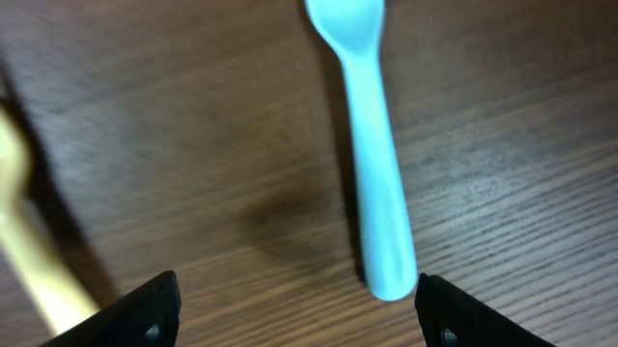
I'm curious how wide the light blue utensil handle at column 389, row 256 is. In metres, please.

0.018 m

